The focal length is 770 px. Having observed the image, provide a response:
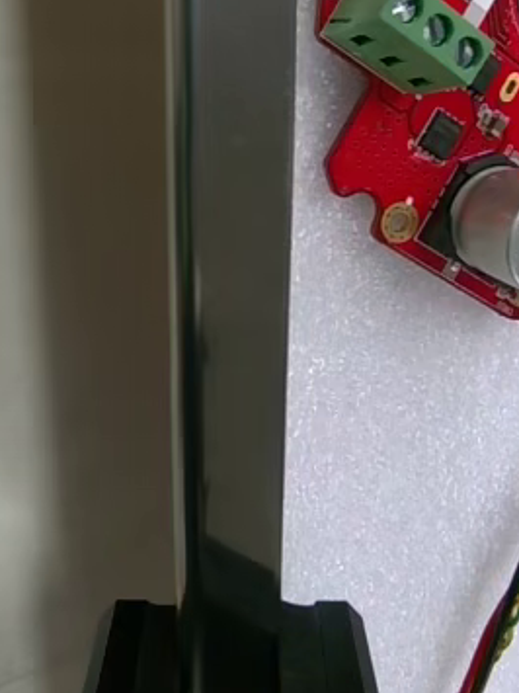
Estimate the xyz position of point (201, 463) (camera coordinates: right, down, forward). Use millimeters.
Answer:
(-7, 13, 89)

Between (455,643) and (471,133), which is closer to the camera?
(471,133)

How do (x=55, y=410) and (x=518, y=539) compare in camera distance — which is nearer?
(x=55, y=410)

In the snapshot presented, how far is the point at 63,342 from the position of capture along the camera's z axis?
0.111 meters

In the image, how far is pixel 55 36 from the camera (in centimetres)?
9.3

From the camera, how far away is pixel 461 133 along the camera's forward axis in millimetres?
128

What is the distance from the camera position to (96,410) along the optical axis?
0.118 m

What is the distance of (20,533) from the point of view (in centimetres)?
12.1

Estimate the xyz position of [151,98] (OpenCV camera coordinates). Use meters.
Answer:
(-0.015, -0.034, 0.102)

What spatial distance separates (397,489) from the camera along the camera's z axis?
160 millimetres

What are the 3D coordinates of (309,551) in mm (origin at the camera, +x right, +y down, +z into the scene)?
(9, 39, 155)

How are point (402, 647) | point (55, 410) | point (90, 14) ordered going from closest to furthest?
point (90, 14)
point (55, 410)
point (402, 647)

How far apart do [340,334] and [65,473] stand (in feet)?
0.171

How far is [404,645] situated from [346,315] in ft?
0.277

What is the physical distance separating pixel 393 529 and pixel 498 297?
0.053 meters

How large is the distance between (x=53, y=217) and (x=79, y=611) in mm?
67

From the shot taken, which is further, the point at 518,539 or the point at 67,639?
the point at 518,539

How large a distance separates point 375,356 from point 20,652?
0.078 meters

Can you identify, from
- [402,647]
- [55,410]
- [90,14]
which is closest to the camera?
[90,14]

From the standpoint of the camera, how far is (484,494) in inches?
6.87

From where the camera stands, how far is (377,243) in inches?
5.27

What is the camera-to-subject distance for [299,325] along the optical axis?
0.436 ft
